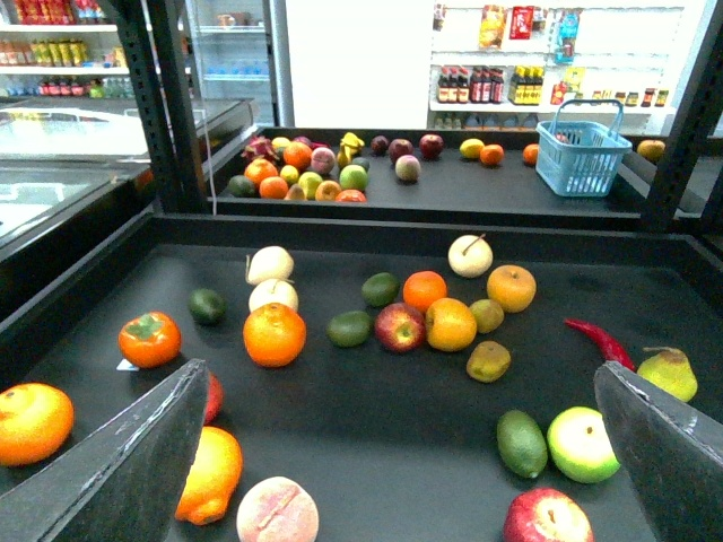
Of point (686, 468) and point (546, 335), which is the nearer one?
point (686, 468)

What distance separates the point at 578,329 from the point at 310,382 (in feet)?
1.543

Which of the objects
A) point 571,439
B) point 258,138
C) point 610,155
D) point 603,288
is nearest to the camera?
point 571,439

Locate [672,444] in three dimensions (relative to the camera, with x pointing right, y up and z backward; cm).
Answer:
(5.5, -3.0, -7.9)

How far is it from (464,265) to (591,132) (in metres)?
0.900

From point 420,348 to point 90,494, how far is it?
0.700 metres

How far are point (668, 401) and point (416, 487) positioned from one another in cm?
51.1

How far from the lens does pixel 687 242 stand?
932mm

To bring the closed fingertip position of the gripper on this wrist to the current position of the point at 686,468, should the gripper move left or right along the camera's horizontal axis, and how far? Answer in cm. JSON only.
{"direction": "right", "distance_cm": 4.8}

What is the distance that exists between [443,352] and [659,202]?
621mm

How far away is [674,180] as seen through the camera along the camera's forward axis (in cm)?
92.2

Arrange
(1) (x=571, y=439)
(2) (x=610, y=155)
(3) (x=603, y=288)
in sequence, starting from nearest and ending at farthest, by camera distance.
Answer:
(1) (x=571, y=439), (3) (x=603, y=288), (2) (x=610, y=155)

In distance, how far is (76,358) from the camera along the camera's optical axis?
0.729 m

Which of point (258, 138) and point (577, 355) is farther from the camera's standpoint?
point (258, 138)

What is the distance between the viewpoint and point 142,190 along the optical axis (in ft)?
3.697

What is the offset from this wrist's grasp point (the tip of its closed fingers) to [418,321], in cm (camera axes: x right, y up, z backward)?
(8.4, -5.0, -62.8)

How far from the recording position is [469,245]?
0.933 m

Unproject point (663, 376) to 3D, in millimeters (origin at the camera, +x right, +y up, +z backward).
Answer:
(416, -138, -615)

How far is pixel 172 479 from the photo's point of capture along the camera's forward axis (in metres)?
0.085

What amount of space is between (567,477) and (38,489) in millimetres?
597

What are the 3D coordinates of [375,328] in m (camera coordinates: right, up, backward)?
(0.023, -0.085, -0.744)

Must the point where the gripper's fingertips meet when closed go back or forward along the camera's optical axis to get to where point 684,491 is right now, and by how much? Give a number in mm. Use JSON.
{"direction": "back", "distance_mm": 21}

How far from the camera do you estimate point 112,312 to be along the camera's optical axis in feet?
2.745

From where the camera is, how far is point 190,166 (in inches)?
39.72

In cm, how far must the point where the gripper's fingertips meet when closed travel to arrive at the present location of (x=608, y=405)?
4.5

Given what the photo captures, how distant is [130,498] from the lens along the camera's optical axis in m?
0.072

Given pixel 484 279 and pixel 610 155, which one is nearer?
pixel 484 279
